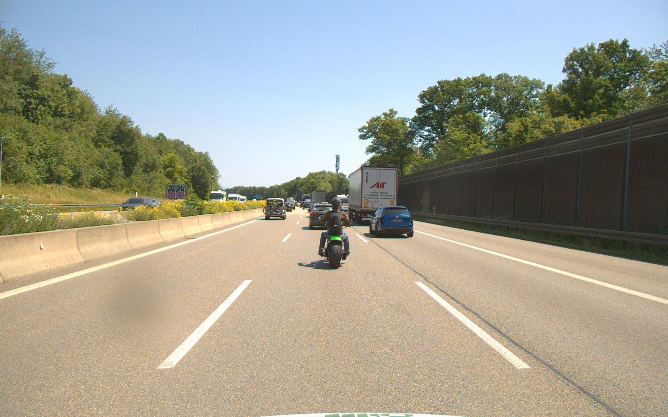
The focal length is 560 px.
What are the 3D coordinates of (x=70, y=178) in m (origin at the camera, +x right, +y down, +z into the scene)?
(-35.53, -3.31, 74.16)

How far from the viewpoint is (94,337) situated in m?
6.41

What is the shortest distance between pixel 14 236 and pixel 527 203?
26765 mm

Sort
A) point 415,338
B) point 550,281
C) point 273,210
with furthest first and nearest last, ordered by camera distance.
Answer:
1. point 273,210
2. point 550,281
3. point 415,338

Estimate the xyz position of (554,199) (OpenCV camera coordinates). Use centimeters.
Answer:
(1082, -27, 2820)

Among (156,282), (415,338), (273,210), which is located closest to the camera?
(415,338)

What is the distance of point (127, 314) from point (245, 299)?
1945 millimetres

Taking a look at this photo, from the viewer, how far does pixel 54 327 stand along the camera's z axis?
6.86 meters

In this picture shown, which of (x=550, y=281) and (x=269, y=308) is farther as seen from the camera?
(x=550, y=281)

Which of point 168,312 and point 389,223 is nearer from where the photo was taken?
point 168,312

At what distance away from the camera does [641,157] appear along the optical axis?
2075 cm

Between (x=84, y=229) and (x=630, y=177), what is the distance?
19.0 m

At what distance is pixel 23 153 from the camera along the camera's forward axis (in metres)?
60.9

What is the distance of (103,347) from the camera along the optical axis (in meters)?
5.93

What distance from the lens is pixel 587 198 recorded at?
24811mm

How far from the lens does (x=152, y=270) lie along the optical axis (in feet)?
41.7

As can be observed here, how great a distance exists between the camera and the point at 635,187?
68.9 ft

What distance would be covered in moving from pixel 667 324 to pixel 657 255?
1107 centimetres

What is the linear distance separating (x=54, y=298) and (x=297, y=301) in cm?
380

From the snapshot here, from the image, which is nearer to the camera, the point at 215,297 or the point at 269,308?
the point at 269,308

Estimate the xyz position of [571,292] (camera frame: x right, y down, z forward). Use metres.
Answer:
(4.14, 1.48, 10.02)

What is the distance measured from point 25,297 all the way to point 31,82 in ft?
258

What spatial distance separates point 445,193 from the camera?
168 ft
